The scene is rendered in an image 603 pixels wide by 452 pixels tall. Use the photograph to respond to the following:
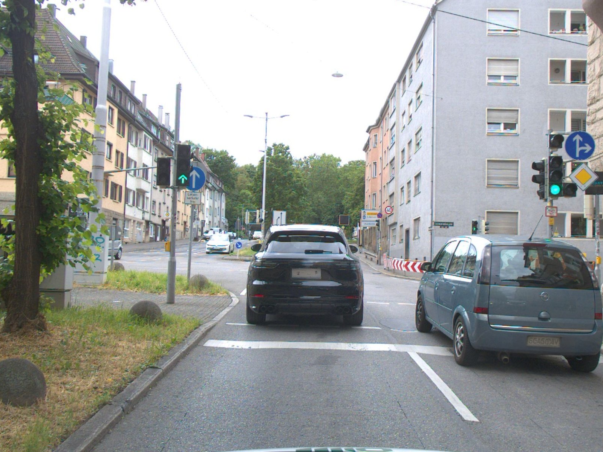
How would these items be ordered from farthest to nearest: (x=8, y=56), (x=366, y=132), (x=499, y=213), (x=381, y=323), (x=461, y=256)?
(x=366, y=132)
(x=499, y=213)
(x=381, y=323)
(x=461, y=256)
(x=8, y=56)

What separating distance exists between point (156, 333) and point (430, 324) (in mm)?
4390

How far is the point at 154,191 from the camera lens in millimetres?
71121

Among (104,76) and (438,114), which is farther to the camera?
(438,114)

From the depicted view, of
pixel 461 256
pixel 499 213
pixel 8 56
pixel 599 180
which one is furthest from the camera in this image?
pixel 499 213

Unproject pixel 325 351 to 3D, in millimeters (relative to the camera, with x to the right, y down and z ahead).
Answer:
(319, 1573, 8018)

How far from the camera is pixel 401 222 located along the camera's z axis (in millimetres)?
45116

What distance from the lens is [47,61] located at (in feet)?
22.9

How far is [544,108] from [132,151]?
41819mm

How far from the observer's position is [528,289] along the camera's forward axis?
271 inches

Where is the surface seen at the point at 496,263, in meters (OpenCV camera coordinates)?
(2.30, 0.41, 7.12)

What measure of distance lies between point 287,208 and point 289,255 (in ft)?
188

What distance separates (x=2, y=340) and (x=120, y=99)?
5617 cm

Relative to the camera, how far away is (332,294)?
9341 mm

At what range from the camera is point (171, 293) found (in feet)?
46.7

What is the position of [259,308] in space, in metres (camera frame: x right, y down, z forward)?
(-0.65, 1.21, 9.38)

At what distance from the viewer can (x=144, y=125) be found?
6833 centimetres

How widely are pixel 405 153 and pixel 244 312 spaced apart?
112 feet

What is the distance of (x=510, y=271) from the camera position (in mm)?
7326

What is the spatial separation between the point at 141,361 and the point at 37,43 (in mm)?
3547

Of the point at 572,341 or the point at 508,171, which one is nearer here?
the point at 572,341

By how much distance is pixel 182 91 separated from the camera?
12.7m
